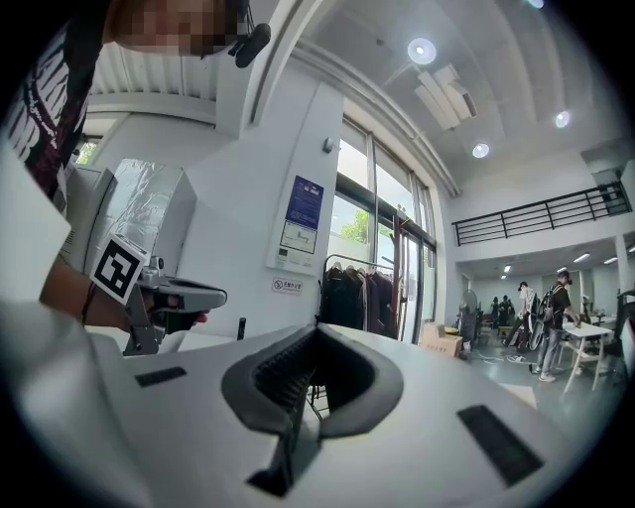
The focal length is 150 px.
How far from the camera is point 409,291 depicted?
250.4 centimetres

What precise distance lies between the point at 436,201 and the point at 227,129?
16.245 ft

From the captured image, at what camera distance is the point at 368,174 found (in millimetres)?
2422

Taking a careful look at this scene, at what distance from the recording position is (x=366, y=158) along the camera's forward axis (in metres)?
2.54

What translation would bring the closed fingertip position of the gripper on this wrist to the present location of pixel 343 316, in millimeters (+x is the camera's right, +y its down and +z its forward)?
(205, 425, 963)

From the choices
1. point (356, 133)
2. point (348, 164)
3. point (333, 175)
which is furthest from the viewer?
point (356, 133)

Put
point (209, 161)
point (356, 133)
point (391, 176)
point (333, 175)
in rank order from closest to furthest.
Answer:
point (209, 161)
point (333, 175)
point (356, 133)
point (391, 176)

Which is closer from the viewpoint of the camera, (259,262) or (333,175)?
(259,262)

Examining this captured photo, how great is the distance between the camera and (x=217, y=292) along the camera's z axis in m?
0.20

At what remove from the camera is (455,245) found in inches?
140.57

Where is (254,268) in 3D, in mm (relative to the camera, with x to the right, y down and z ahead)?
(-453, 113, 1027)

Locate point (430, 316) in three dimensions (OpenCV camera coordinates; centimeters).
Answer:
(273.0, 153.8, 297.7)

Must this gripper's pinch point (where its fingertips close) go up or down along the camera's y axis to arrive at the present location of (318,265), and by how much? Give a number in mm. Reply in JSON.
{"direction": "down", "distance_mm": 54}

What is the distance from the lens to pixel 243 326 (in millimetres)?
844

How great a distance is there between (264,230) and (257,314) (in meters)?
0.62

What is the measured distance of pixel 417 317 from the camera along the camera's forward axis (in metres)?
2.58

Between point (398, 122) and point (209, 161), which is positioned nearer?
point (209, 161)

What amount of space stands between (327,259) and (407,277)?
194.3 cm

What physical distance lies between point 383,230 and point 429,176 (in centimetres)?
293.4

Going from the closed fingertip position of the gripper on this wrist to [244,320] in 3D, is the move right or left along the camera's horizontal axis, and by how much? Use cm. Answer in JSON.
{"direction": "left", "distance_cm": 45.7}

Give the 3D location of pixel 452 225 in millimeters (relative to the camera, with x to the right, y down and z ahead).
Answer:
(4264, -850, 3738)

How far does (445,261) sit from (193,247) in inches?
181.66

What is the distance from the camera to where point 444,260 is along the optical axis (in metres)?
3.10

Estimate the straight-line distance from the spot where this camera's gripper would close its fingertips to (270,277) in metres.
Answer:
1.03

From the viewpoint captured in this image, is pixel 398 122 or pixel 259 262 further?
pixel 398 122

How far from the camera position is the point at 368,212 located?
2236 millimetres

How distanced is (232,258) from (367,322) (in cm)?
109.3
